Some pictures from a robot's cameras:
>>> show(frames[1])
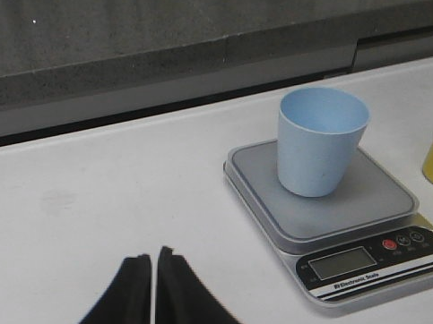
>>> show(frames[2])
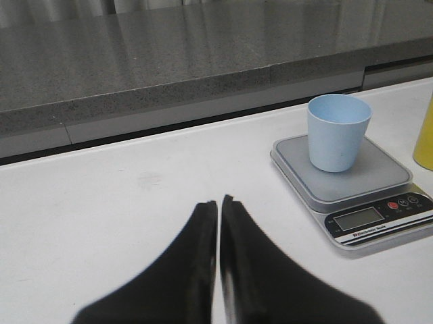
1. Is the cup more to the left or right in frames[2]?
right
